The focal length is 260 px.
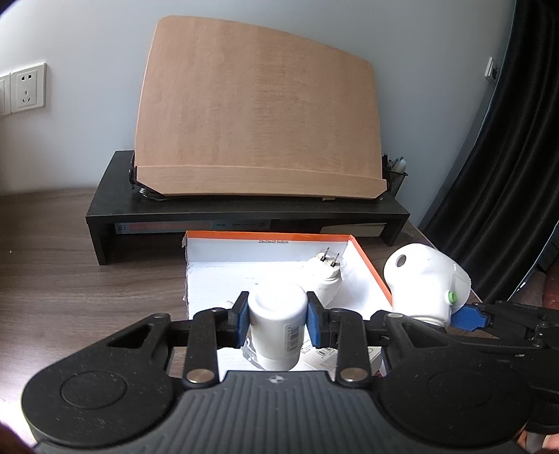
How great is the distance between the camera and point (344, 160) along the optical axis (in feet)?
1.290

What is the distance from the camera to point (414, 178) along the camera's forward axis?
2.327 feet

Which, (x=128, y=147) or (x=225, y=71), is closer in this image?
(x=225, y=71)

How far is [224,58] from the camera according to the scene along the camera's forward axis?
11.74 inches

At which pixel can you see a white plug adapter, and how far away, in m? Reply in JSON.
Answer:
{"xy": [327, 276], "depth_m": 0.272}

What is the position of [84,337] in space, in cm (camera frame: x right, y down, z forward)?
(-20.3, 10.3, 20.2)

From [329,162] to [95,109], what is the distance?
1.357 ft

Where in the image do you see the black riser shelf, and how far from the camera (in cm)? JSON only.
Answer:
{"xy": [245, 210], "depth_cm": 31.1}

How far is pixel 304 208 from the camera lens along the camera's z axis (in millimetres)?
345

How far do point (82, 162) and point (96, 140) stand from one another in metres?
0.054

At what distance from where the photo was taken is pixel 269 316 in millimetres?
123

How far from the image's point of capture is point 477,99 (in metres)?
0.574

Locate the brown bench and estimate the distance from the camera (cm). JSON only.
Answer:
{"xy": [87, 279], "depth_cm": 25.8}

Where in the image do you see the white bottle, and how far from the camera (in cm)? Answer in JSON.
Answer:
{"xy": [276, 325], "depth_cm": 12.4}

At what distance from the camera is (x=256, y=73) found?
12.58 inches

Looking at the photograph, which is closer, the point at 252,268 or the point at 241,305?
the point at 241,305

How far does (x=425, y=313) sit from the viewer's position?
0.427ft

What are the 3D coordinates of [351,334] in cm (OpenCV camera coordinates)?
(2.6, 3.3, 8.4)

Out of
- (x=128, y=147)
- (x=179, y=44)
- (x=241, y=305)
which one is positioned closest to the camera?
(x=241, y=305)

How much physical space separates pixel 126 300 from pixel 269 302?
0.701 feet
